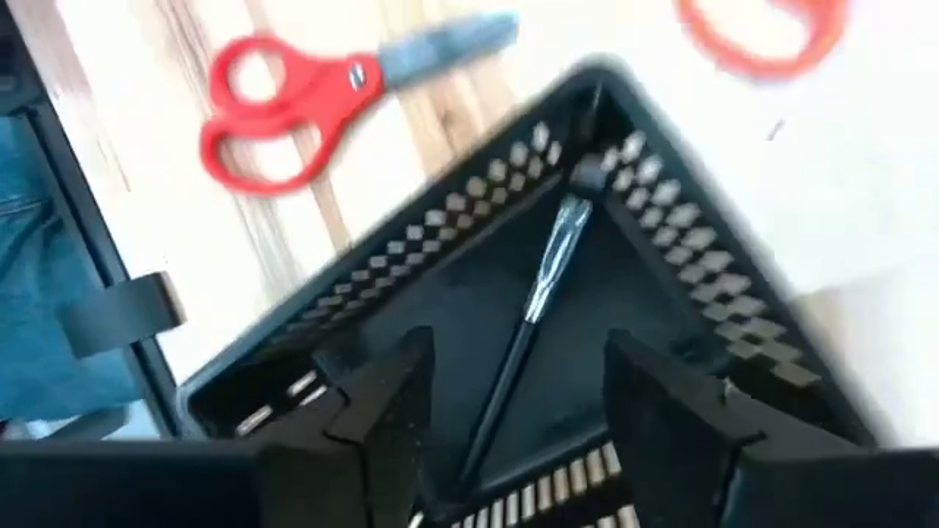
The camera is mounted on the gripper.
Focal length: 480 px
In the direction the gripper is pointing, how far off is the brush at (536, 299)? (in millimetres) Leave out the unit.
54
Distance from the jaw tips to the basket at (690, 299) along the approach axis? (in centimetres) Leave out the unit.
4.4
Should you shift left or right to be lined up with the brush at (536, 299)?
right
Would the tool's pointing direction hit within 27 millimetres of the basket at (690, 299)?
Nope
